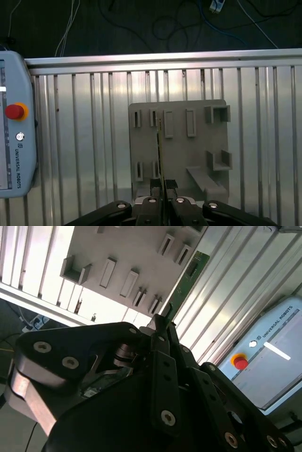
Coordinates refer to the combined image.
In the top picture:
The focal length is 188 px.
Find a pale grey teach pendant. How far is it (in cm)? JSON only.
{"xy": [14, 155], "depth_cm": 36.9}
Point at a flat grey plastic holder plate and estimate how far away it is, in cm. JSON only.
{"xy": [198, 142], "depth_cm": 39.7}
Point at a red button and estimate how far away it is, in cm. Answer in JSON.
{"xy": [14, 111], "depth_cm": 34.9}
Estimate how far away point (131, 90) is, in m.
0.41
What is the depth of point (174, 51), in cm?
125.7
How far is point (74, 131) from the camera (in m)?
0.41
